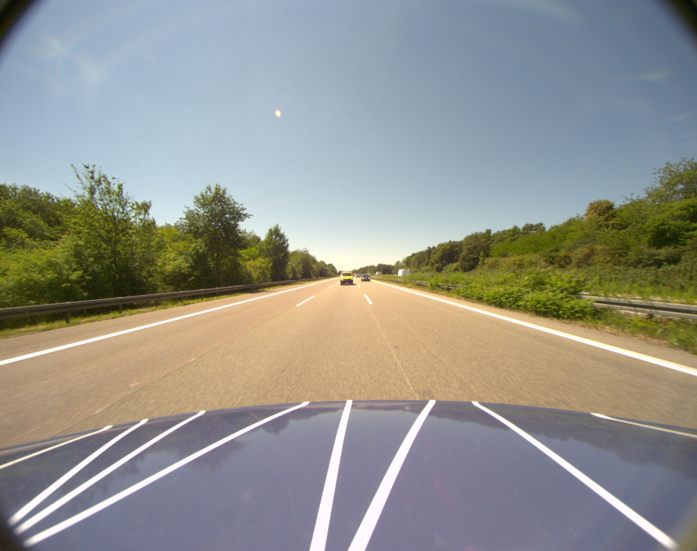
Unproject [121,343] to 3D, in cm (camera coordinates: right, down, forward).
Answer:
(-608, 173, 653)

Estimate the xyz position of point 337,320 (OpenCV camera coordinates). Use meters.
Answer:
(-0.43, 1.51, 8.81)

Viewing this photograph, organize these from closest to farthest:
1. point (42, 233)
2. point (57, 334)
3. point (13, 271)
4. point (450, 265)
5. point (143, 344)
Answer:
point (143, 344) < point (57, 334) < point (13, 271) < point (42, 233) < point (450, 265)

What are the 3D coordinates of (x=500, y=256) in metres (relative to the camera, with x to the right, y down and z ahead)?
(36.73, -5.27, 59.91)

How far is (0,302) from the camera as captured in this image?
367 inches

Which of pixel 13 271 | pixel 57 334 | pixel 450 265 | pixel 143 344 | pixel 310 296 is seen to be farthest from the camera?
pixel 450 265

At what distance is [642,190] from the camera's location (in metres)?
28.3

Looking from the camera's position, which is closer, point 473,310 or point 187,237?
point 473,310

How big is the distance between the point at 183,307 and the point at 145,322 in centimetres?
431

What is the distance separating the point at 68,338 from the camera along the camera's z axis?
7.21 meters

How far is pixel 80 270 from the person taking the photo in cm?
1218

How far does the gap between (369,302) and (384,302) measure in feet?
3.17

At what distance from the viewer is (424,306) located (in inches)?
464

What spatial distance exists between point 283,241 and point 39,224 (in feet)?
97.7

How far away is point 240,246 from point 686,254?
4289 centimetres

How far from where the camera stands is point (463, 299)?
14175mm

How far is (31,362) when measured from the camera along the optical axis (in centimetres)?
533

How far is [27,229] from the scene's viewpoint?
21535 millimetres

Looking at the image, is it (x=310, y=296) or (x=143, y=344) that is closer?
(x=143, y=344)

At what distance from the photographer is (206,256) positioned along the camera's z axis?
23901mm

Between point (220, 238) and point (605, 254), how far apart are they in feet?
147

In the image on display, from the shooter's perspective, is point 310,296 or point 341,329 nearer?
point 341,329

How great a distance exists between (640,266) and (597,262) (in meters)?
5.09
